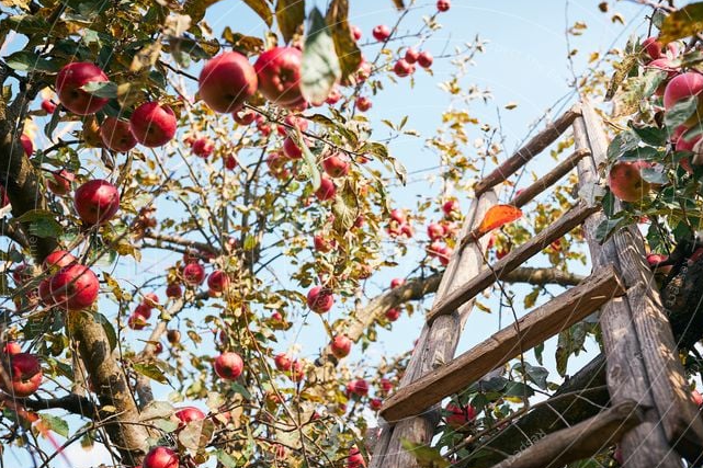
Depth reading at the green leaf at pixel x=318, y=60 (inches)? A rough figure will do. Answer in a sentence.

It's roughly 35 inches from the lens.

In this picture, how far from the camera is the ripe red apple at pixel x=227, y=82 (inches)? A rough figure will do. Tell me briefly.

Around 43 inches.

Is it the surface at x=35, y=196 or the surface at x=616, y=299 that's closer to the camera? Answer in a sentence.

That would be the surface at x=616, y=299.

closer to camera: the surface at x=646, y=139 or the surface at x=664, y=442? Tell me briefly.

The surface at x=664, y=442, by the look of it.

